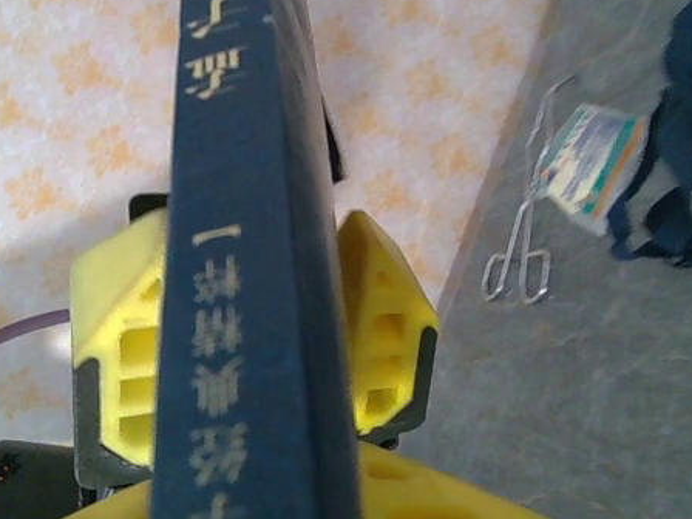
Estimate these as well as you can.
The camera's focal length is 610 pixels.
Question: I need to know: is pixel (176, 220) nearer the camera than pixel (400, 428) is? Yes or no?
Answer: Yes

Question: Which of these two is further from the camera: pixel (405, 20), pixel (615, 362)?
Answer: pixel (405, 20)

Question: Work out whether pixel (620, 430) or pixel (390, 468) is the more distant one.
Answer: pixel (620, 430)

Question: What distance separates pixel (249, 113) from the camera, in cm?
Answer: 6.3

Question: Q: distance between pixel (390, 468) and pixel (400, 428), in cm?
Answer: 10.2

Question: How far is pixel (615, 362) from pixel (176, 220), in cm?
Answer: 42.3

